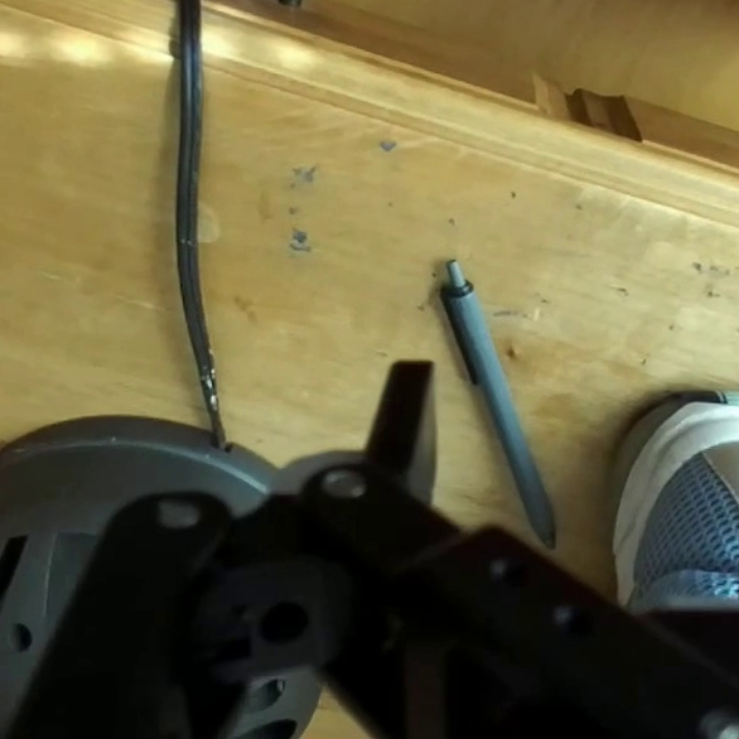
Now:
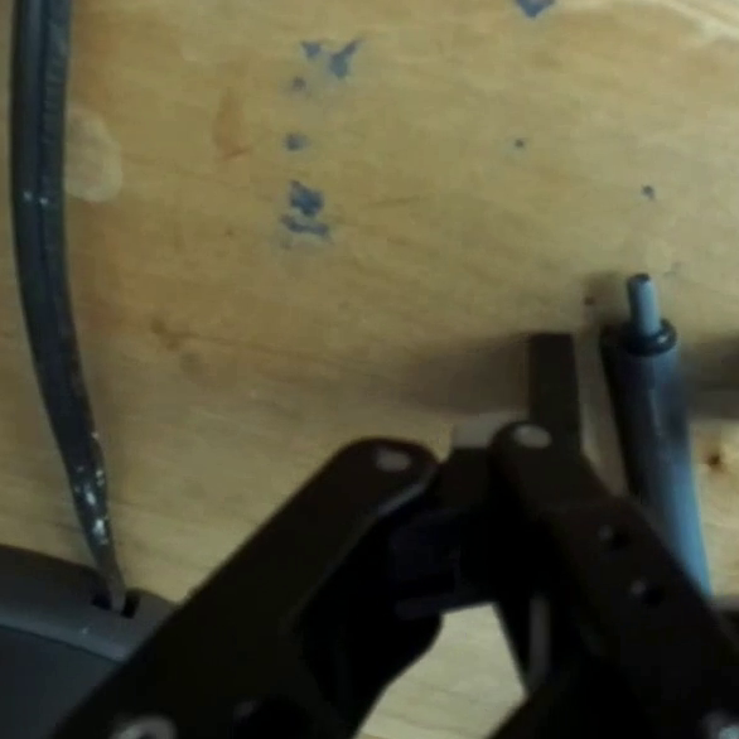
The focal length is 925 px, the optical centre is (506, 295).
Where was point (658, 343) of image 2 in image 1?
[463, 291]
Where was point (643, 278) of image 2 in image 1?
[453, 261]
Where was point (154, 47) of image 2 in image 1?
[232, 175]
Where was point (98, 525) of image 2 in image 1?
[212, 399]
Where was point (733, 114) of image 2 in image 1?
[482, 185]
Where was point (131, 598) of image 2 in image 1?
[228, 445]
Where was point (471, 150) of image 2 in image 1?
[369, 209]
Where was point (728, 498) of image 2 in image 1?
[523, 374]
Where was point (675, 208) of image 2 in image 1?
[465, 228]
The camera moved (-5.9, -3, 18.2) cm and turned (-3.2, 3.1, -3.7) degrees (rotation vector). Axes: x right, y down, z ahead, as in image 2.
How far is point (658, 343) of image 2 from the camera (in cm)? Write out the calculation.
In image 1: (463, 291)
Lens distortion: small
Corrected for the turn = (463, 291) rotated by (3.2, -3.1, 3.7) degrees = (415, 235)
Shift in x = 415 - 658 = -243 px
Pixels from centre = 415 - 506 = -91 px
Depth = (focal length * move right - pixels from centre * move ahead) / shift = (925 * (-5.9) - (-91) * 18.2) / (-243) = (-5457.5 - (-1656.2)) / (-243) = -3801.3 / (-243) = 15.6 cm
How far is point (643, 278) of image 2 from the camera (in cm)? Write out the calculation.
In image 1: (453, 261)
Lens distortion: small
Corrected for the turn = (453, 261) rotated by (3.2, -3.1, 3.7) degrees = (406, 204)
Shift in x = 406 - 643 = -237 px
Pixels from centre = 406 - 506 = -100 px
Depth = (focal length * move right - pixels from centre * move ahead) / shift = (925 * (-5.9) - (-100) * 18.2) / (-237) = (-5457.5 - (-1820)) / (-237) = -3637.5 / (-237) = 15.3 cm
